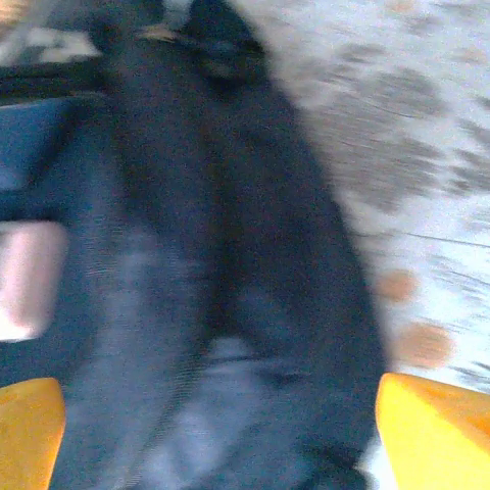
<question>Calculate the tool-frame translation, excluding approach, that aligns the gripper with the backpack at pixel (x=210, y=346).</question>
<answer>Left by 0.1 in, down by 1.0 in</answer>
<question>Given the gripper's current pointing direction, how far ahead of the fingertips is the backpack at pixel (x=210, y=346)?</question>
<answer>~2.0 in</answer>
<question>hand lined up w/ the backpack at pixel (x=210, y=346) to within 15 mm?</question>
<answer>No</answer>
